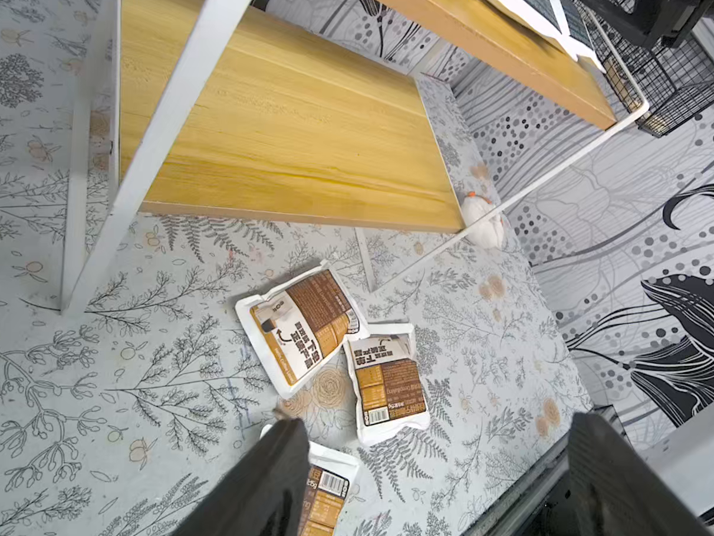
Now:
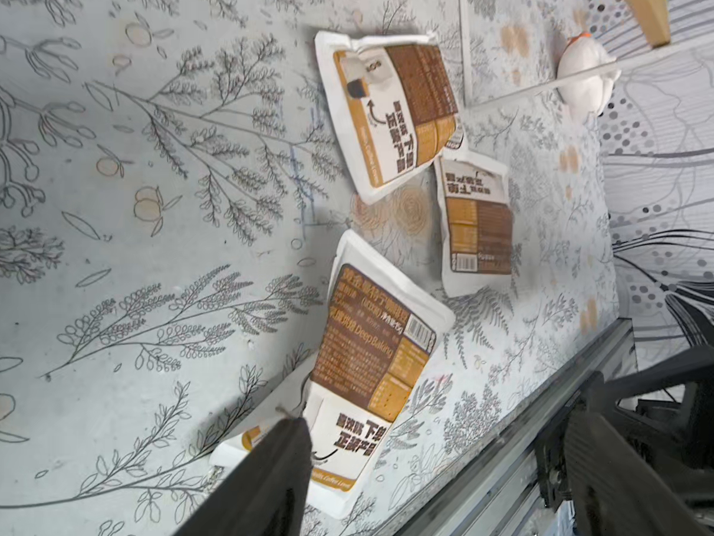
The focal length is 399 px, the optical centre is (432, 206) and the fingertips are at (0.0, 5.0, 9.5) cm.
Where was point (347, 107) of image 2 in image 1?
[263, 339]
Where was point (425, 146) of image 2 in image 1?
[326, 343]
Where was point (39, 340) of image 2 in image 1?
out of view
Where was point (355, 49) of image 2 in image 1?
[265, 300]
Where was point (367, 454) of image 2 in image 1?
out of view
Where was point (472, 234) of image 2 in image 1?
[380, 391]
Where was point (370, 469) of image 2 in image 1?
out of view
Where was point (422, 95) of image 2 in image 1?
[317, 310]
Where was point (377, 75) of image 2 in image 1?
[281, 311]
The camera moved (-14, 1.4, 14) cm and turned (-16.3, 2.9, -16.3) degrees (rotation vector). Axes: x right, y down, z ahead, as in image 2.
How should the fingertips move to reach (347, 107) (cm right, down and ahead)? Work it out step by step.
In image 1: (263, 339)
Lens distortion: small
Corrected for the turn = (263, 339) rotated by (16.3, -2.9, 16.3) degrees = (231, 170)
Disparity in x = 231 - 347 = -116 px
Pixels from centre = 231 - 432 = -201 px
Depth = (focal length · move right - pixels from centre · move ahead) / disparity = (399 · (-14) - (-201) · 14) / (-116) = (-5586 - (-2814)) / (-116) = -2772 / (-116) = 23.9 cm
Right of the camera ≈ -5.1 cm
Down from the camera ≈ -5.5 cm
Offset = (right, down, depth) - fingertips = (-5.1, -5.5, 23.9) - (0.0, 5.0, 9.5) = (-5.1, -10.5, 14.4) cm
Between the fingers? no
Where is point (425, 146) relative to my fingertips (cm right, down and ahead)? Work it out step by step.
In image 1: (326, 343)
Lens distortion: small
Corrected for the turn = (326, 343) rotated by (16.3, -2.9, 16.3) degrees = (292, 191)
Disparity in x = 292 - 425 = -133 px
Pixels from centre = 292 - 432 = -140 px
Depth = (focal length · move right - pixels from centre · move ahead) / disparity = (399 · (-14) - (-140) · 14) / (-133) = (-5586 - (-1960)) / (-133) = -3626 / (-133) = 27.3 cm
Right of the camera ≈ -0.5 cm
Down from the camera ≈ -3.8 cm
Offset = (right, down, depth) - fingertips = (-0.5, -3.8, 27.3) - (0.0, 5.0, 9.5) = (-0.5, -8.8, 17.8) cm
Between the fingers? no
